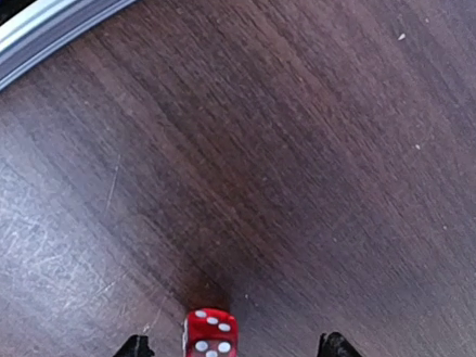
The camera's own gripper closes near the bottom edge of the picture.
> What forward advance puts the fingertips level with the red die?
0.008 m
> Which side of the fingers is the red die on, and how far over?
left: 0.008 m
